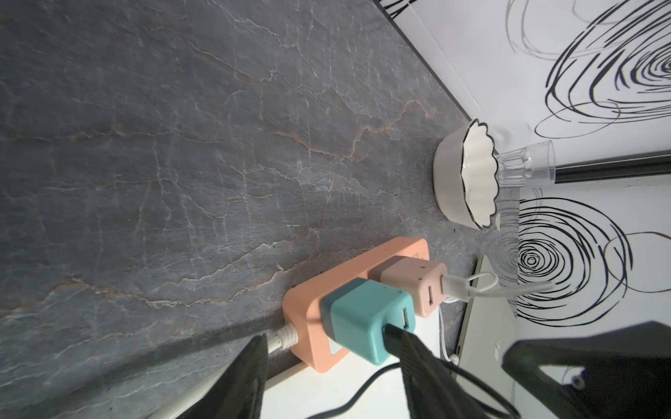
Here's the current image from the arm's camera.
Q: How much more forward travel do the fingers need to be level with the peach power strip? Give it in centimeters.
A: Approximately 5.4 centimetres.
Q: Must the end effector translate rightward to align with the peach power strip? Yes or no?
A: No.
Q: How far left or right of the fingertips is the teal block? Give it in centimeters.
A: Right 2.5 centimetres.
Q: What's the remaining forward stroke to the teal block? Give it in centimeters.
A: Approximately 3.5 centimetres.
